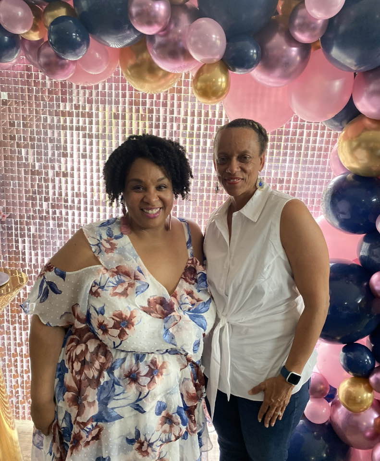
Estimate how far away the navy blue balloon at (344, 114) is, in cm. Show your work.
Edges: (328, 129), (354, 104)
Real size ≈ 12.9 cm
Apparent size = √((354 − 328)² + (129 − 104)²) = 36 px
Focal length ≈ 410 px
Distance from the camera = focal length × real size ÷ apparent size = 410 × 12.9 ÷ 36 = 146.9 cm
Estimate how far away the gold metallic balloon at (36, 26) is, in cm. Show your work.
Edges: (37, 5), (32, 41)
Real size ≈ 12.0 cm
Apparent size = √((37 − 32)² + (41 − 5)²) = 36 px
Distance from the camera = focal length × real size ÷ apparent size = 410 × 12.0 ÷ 36 = 136.7 cm
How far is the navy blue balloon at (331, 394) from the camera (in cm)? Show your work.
Edges: (335, 387), (328, 402)
Real size ≈ 7.2 cm
Apparent size = √((335 − 328)² + (402 − 387)²) = 17 px
Distance from the camera = focal length × real size ÷ apparent size = 410 × 7.2 ÷ 17 = 173.6 cm
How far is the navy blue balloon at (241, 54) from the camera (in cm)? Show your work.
Edges: (223, 56), (261, 56)
Real size ≈ 11.7 cm
Apparent size = 261 − 223 = 38 px
Distance from the camera = focal length × real size ÷ apparent size = 410 × 11.7 ÷ 38 = 126.2 cm
